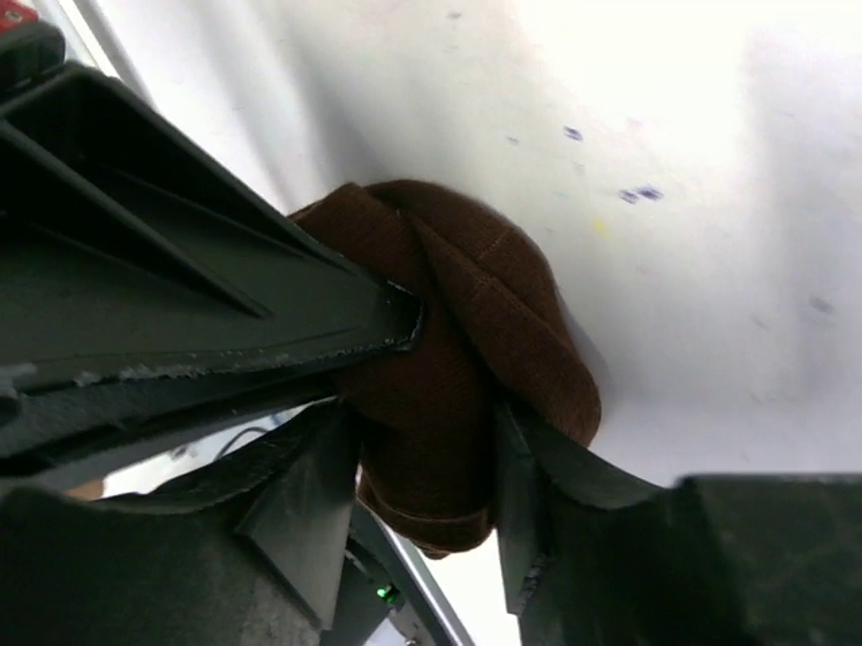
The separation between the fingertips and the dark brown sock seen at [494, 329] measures 4.3 centimetres.
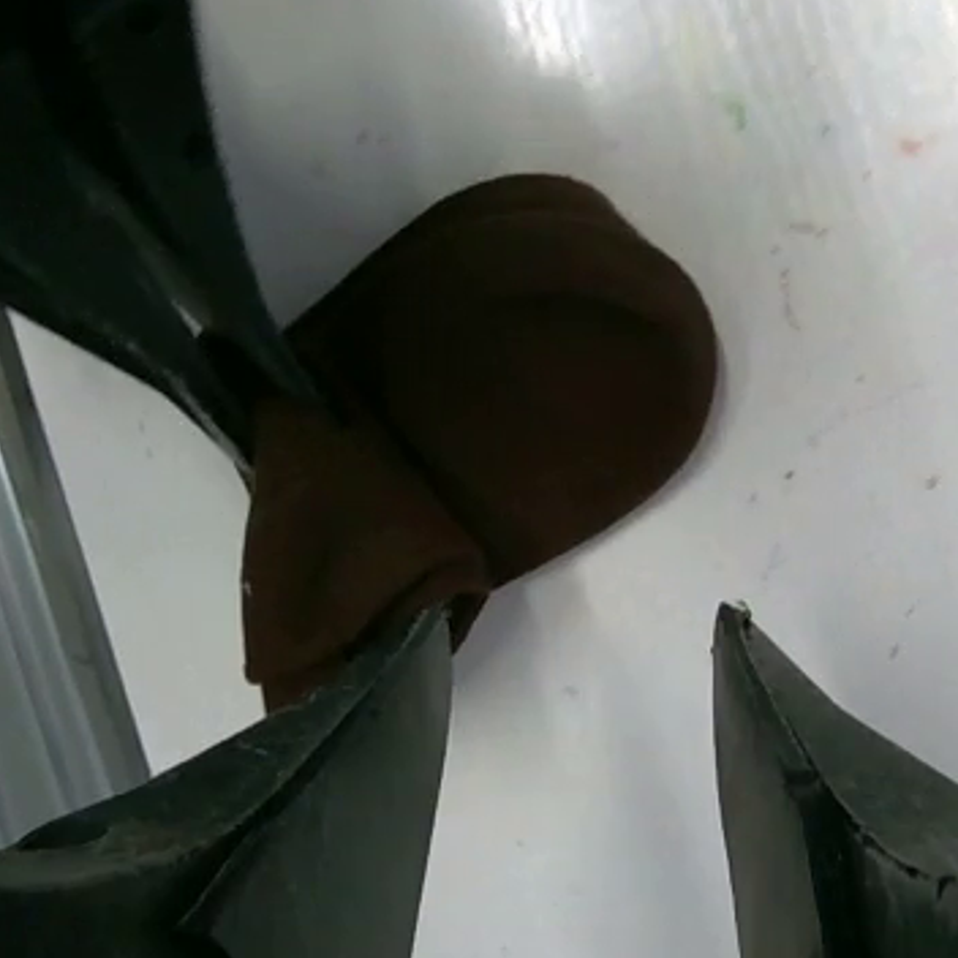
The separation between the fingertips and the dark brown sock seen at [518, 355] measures 11.5 centimetres.
